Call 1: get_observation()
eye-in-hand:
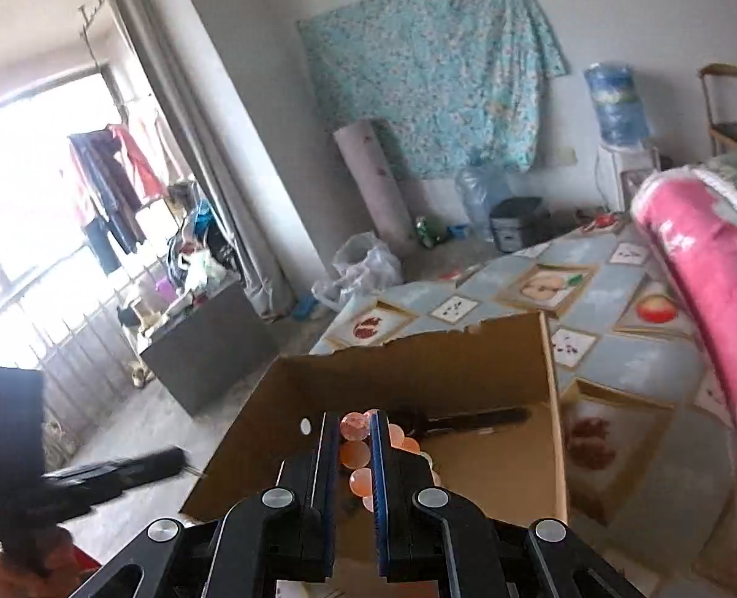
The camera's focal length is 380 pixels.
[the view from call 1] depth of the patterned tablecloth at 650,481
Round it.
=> 21 centimeters
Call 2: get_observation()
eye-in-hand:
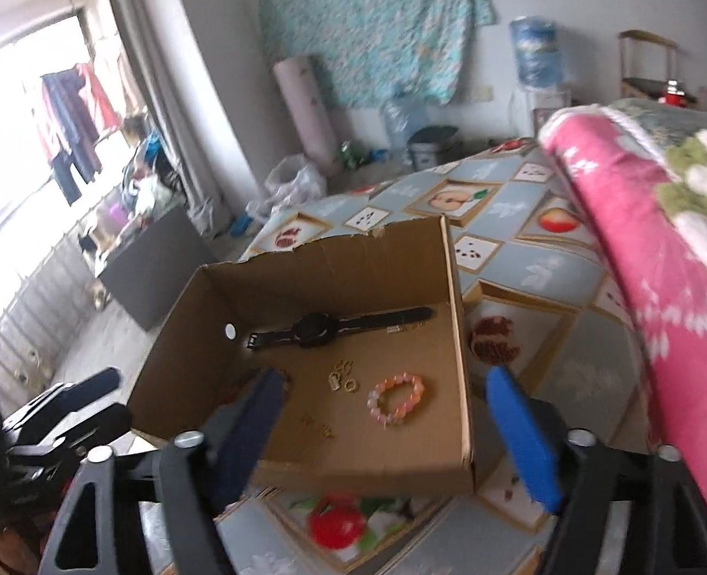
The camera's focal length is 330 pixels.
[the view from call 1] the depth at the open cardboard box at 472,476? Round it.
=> 31 centimeters
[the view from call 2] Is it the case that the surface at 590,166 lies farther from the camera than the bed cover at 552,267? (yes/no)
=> Yes
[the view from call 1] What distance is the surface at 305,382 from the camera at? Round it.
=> 42 centimeters
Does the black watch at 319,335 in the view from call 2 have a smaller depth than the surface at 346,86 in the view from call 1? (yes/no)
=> Yes
